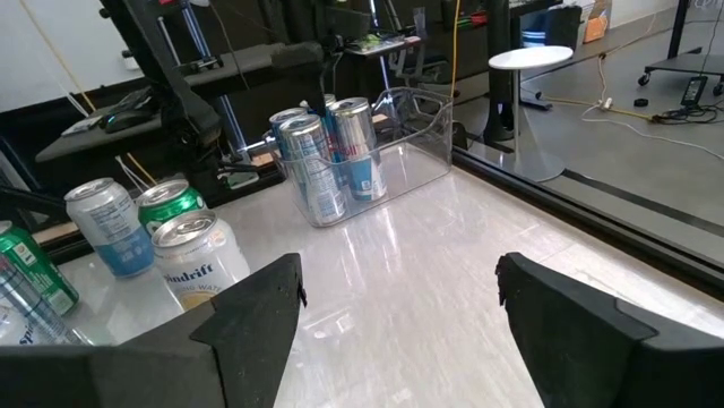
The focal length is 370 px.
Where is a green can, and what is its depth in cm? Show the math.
Pixel: (170, 198)
Opposite edges: (139, 217), (193, 189)
Size in pixels = √((193 - 139)² + (217 - 189)²) = 61 px
True size ≈ 6.0 cm
Depth = focal length · true size / size in pixels = 370 · 6.0 / 61 = 36.4 cm
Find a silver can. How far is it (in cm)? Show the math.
Pixel: (351, 109)
Opposite edges: (347, 98), (372, 200)
Size in pixels = √((372 - 347)² + (200 - 98)²) = 105 px
True size ≈ 13.9 cm
Depth = focal length · true size / size in pixels = 370 · 13.9 / 105 = 49.0 cm
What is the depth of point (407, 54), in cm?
348.2
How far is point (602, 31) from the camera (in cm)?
406.9
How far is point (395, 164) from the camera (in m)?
0.51
